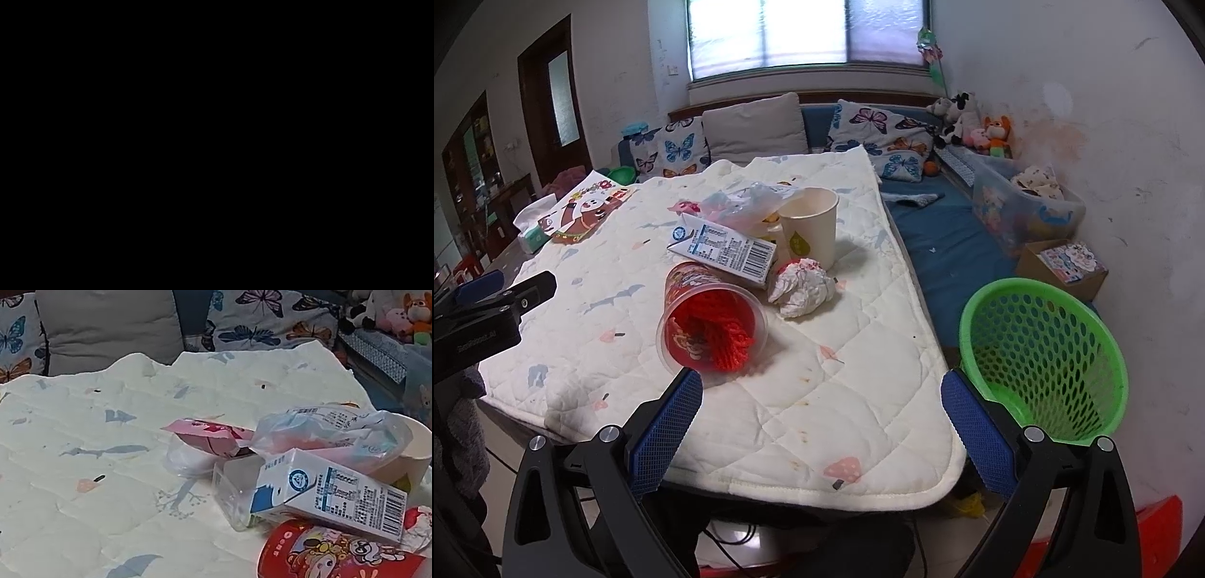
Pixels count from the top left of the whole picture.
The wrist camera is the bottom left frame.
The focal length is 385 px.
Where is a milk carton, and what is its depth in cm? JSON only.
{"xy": [333, 493], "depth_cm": 24.6}
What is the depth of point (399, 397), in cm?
119.6
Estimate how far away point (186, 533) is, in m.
0.33
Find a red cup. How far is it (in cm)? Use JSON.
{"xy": [345, 570], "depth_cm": 20.3}
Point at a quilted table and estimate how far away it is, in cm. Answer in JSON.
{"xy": [64, 537], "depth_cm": 33.7}
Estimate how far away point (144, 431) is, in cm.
48.5
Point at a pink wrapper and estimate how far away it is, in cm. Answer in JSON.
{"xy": [208, 431], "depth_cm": 33.2}
